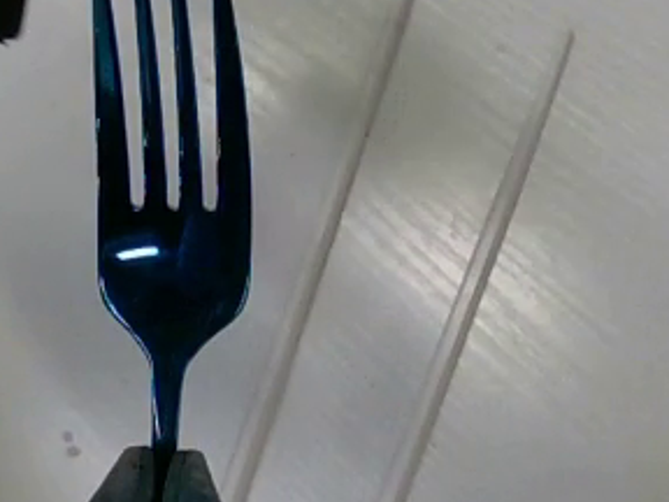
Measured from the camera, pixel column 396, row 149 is 0.282 metres away.
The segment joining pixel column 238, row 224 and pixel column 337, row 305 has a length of 0.140 metres.
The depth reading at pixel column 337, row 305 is 0.277 metres.
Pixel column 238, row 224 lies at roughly 0.140 metres from the camera.
